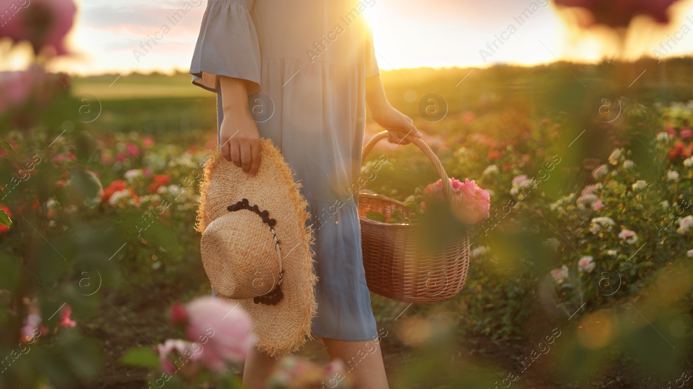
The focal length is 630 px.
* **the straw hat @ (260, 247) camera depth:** 3.9 feet
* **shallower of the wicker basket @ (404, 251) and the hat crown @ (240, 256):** the hat crown
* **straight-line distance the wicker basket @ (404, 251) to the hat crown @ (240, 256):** 1.4 feet
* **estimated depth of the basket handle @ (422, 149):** 4.9 feet
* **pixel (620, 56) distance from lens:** 3.7 feet
